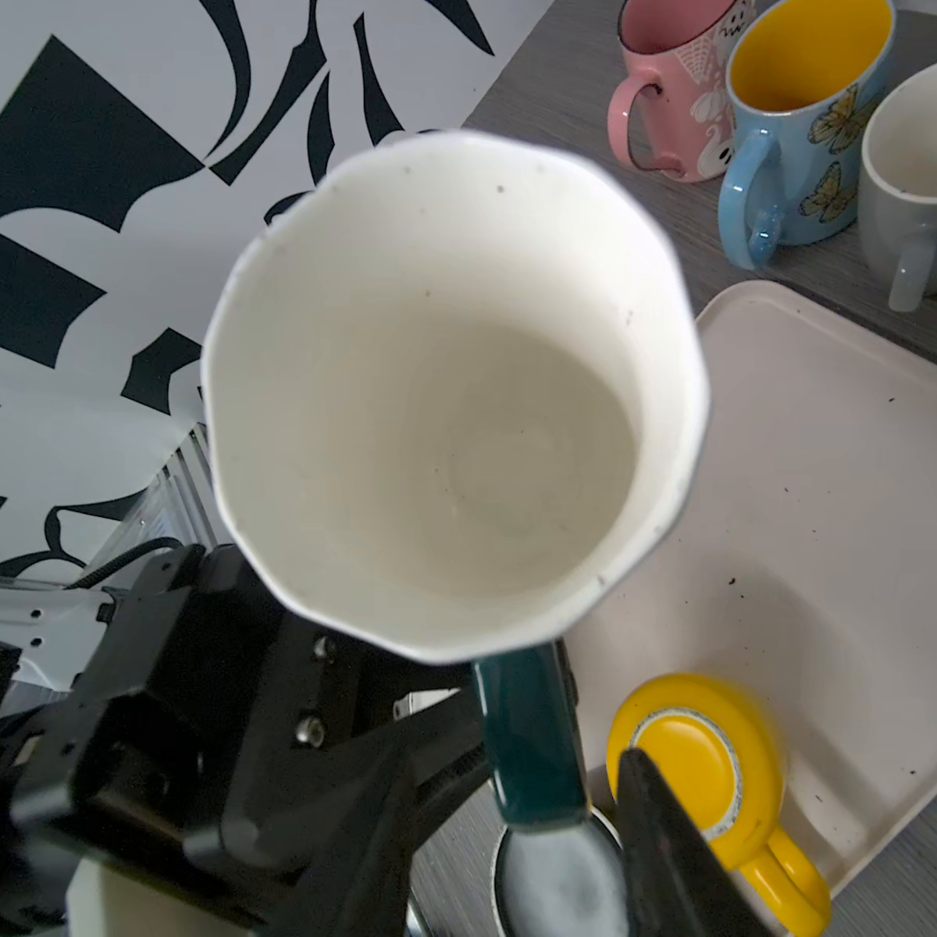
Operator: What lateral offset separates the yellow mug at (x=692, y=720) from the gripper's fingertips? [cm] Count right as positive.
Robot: +7.8
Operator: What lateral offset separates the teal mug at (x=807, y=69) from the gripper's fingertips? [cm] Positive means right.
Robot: +17.8
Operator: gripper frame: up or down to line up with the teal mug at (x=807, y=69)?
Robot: up
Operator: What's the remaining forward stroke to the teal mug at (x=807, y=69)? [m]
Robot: 0.342
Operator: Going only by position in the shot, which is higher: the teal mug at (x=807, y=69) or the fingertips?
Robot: the teal mug at (x=807, y=69)
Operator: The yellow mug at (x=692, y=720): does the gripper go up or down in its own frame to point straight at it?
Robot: down
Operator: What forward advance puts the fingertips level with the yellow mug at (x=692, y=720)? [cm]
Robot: 11.0
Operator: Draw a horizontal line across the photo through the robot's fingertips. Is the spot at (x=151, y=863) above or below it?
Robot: below
